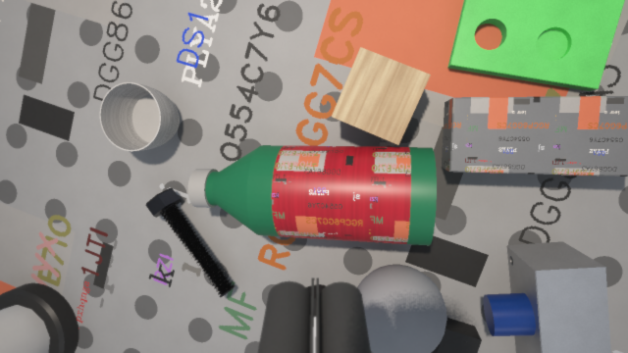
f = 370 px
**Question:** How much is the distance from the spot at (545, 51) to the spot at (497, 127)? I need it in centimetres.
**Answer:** 7.2 centimetres

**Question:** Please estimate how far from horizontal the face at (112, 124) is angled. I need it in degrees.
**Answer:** 87°

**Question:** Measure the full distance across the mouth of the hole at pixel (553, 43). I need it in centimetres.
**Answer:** 2.2 centimetres

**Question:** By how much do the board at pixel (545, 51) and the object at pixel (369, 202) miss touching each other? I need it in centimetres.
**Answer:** 6.2 centimetres

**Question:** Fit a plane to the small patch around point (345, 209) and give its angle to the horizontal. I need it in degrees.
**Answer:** 9°

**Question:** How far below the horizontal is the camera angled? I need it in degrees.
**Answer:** 78°

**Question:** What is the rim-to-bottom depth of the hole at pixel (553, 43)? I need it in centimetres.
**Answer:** 0.5 centimetres

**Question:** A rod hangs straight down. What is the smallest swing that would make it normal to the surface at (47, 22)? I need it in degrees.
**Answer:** 0°

